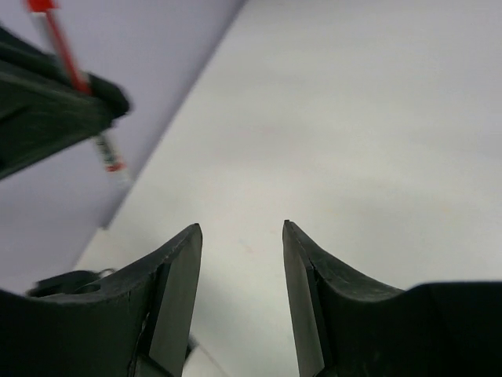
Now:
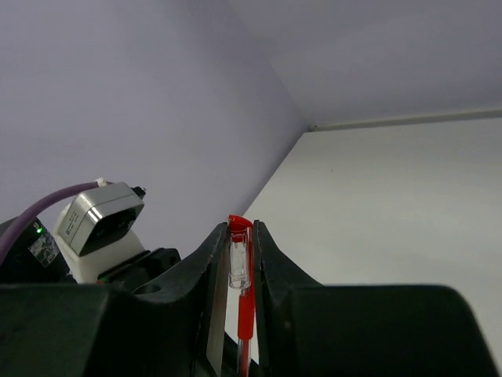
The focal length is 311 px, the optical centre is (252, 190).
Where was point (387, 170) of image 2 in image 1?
out of view
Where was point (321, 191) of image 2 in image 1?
[274, 22]
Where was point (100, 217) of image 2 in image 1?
moved
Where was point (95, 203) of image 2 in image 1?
moved
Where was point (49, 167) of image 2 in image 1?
out of view
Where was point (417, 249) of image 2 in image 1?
[381, 59]
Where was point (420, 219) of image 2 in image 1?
[386, 27]
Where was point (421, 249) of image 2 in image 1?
[386, 58]
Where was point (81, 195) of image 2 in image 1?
moved
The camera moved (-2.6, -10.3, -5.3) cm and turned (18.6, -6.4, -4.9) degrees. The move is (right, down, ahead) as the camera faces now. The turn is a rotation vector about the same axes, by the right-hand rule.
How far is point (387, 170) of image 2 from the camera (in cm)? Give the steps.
In image 1: out of view, so can't triangulate
Depth ≈ 57.6 cm
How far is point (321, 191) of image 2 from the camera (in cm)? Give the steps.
In image 1: (274, 22)
Lens distortion: small
Corrected for the turn = (274, 22) rotated by (-18.6, 6.4, 4.9) degrees = (314, 138)
Disparity in y = 138 − 191 = -53 px
Pixels from centre = 138 − 190 = -52 px
Depth = (focal length × move down − pixels from centre × move ahead) / disparity = (311 × (-10.3) − (-52) × (-5.3)) / (-53) = (-3203.3 − 275.6) / (-53) = -3478.9 / (-53) = 65.6 cm
